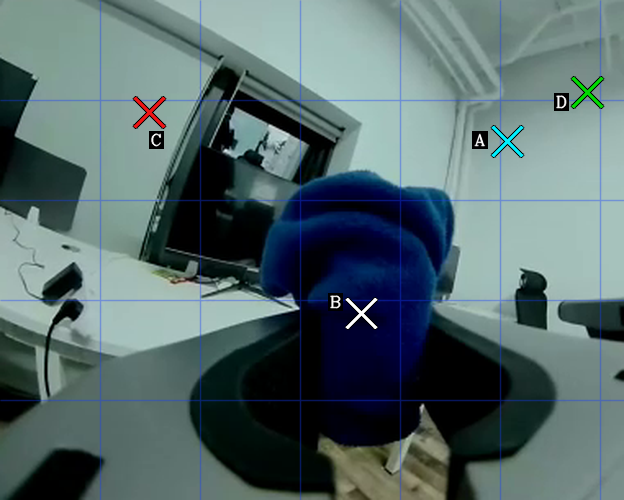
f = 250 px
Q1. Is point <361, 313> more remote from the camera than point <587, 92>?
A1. no

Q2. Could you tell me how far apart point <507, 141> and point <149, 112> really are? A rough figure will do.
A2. Roughly 2.64 m.

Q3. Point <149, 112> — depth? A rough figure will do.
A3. Approximately 0.94 m.

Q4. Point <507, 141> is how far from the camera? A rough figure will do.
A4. Looks like 1.65 m.

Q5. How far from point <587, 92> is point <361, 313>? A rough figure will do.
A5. Looks like 2.78 m.

